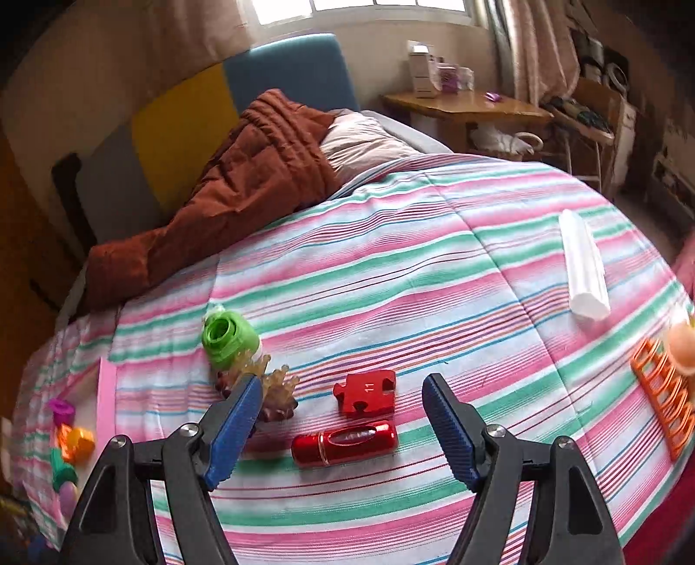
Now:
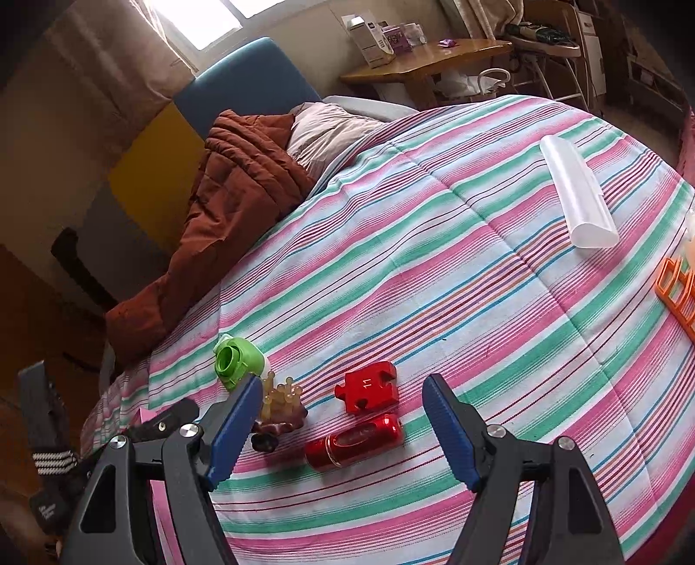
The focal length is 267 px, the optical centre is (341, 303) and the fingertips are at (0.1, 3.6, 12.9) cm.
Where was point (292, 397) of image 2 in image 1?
[286, 385]
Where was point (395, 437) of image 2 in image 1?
[391, 443]
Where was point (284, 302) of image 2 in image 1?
[289, 290]
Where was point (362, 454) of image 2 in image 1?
[351, 457]
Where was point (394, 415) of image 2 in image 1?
[391, 422]
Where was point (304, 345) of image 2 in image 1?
[304, 337]
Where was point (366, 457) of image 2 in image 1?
[354, 461]
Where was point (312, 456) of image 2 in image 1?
[298, 450]
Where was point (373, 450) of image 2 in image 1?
[362, 454]
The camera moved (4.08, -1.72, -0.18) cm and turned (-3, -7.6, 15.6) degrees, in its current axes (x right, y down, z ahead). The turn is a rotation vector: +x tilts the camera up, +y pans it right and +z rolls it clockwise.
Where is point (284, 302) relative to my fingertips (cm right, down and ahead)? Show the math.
Same point in image 1: (289, 290)
Lens distortion: small
Without the rotation = (289, 290) rotated by (3, 7.6, -15.6) degrees = (321, 286)
Shift in x = 321 - 284 = 37 px
Pixels from centre = 321 - 341 = -20 px
Depth = (focal length * move right - pixels from centre * move ahead) / shift = (267 * 4.08 - (-20) * (-0.18)) / 37 = (1089.36 - 3.6) / 37 = 1085.76 / 37 = 29.3 cm
Right of the camera = (x - centre x) * depth / focal length = (284 - 341) * 29.3 / 267 = -6.3 cm
Down from the camera = (y - centre y) * depth / focal length = (302 - 303) * 29.3 / 267 = -0.1 cm
Offset = (right, down, depth) - fingertips = (-6.3, -0.1, 29.3) - (0.1, 3.6, 12.9) = (-6.4, -3.7, 16.4) cm
Would the fingertips close on that exact spot? no
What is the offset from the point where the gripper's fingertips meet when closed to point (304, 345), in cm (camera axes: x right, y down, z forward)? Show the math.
Same point in image 1: (304, 337)
Lens distortion: small
Without the rotation = (304, 337) rotated by (3, 7.6, -15.6) degrees = (348, 327)
Shift in x = 348 - 304 = 44 px
Pixels from centre = 348 - 341 = 7 px
Depth = (focal length * move right - pixels from centre * move ahead) / shift = (267 * 4.08 - 7 * (-0.18)) / 44 = (1089.36 - (-1.26)) / 44 = 1090.62 / 44 = 24.8 cm
Right of the camera = (x - centre x) * depth / focal length = (304 - 341) * 24.8 / 267 = -3.4 cm
Down from the camera = (y - centre y) * depth / focal length = (345 - 303) * 24.8 / 267 = 3.9 cm
Offset = (right, down, depth) - fingertips = (-3.4, 3.9, 24.8) - (0.1, 3.6, 12.9) = (-3.5, 0.3, 11.9) cm
Would the fingertips close on that exact spot? no
